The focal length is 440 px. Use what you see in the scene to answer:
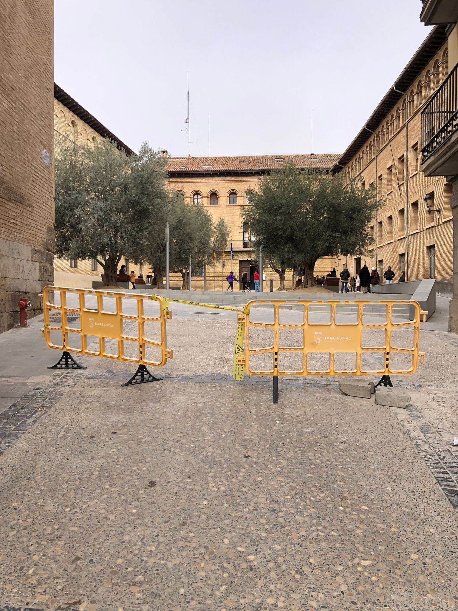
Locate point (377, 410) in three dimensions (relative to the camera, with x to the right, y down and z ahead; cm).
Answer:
(160, 113, 478)

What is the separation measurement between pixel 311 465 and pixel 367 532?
2.82 feet

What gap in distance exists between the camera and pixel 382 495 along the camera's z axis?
9.80ft

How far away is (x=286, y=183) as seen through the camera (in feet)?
79.6

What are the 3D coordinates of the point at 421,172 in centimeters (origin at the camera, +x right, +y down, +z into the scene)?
(1117, -770, 2575)

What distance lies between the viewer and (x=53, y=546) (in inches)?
95.0

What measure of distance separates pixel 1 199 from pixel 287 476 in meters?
8.77

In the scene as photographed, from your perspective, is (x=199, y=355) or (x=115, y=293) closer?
(x=115, y=293)

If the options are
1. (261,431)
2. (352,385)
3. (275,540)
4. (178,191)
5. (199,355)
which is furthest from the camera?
(178,191)

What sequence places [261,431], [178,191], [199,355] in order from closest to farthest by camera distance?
[261,431], [199,355], [178,191]

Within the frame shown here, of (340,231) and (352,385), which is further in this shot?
(340,231)

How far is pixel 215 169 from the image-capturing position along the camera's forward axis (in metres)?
47.1

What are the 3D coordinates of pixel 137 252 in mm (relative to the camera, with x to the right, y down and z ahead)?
(-4936, -2856, 23844)

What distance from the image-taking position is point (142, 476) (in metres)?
3.22

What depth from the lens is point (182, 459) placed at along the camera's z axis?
3.50 meters

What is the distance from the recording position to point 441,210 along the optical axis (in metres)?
23.2

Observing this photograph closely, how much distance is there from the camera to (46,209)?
39.3ft

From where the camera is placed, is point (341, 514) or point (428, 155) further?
point (428, 155)

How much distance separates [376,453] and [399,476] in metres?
0.41

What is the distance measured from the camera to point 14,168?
9.93m

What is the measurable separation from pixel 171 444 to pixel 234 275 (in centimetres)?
4204

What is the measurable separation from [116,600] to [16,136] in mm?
10372

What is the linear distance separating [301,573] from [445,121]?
34.8 ft
